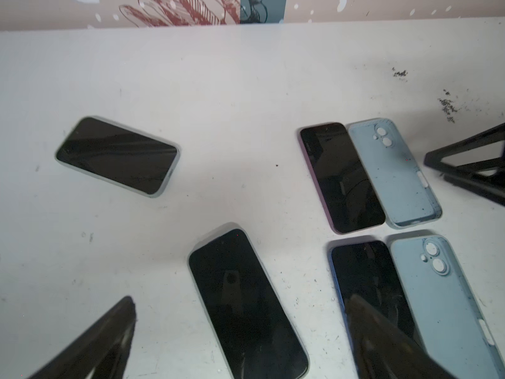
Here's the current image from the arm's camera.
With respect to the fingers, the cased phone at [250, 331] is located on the right.
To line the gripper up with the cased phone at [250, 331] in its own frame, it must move 13.2 cm down.
